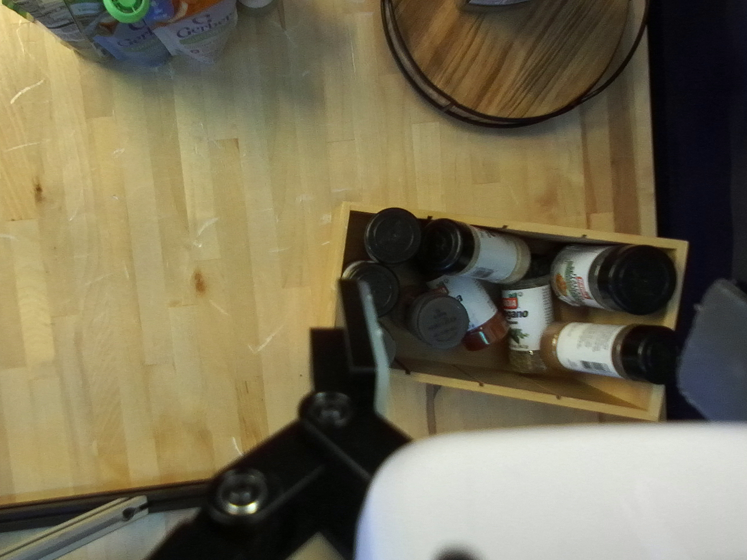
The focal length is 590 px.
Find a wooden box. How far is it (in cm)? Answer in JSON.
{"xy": [464, 369], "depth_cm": 55.5}
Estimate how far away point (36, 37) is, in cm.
54.9
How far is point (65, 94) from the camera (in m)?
0.553
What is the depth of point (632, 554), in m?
0.068
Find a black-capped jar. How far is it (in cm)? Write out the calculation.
Pixel: (609, 277)
Endpoints: (552, 280), (676, 280)
Span in the image = 676 - 552 = 124 px
Physical span: about 10.0 cm
Depth = focal length * physical span / span in the image = 590 * 10.0 / 124 = 47.6 cm
